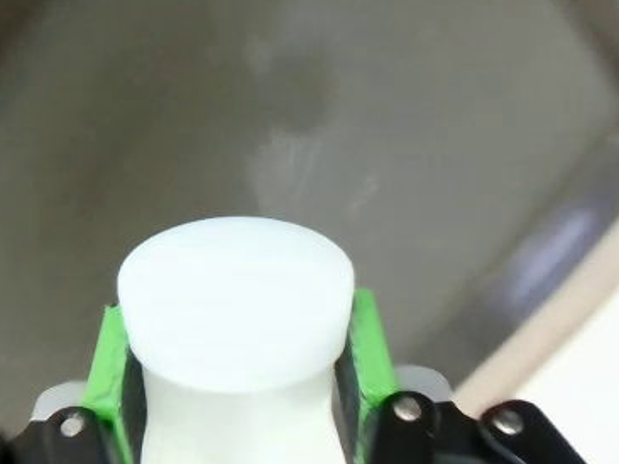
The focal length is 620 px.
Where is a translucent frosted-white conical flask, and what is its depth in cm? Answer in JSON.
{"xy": [237, 303], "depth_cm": 12.1}
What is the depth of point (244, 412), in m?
0.12
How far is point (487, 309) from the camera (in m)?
0.28
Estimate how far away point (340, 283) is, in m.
0.12
